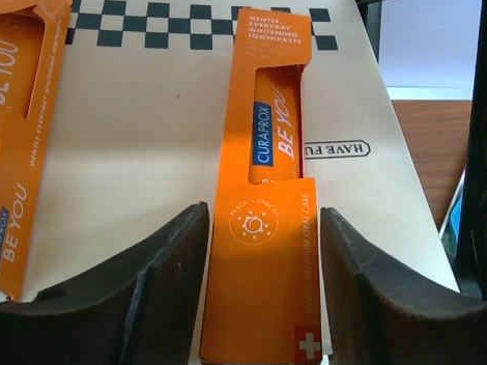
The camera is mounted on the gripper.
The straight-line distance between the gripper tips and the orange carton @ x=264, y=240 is 1.7 centimeters.
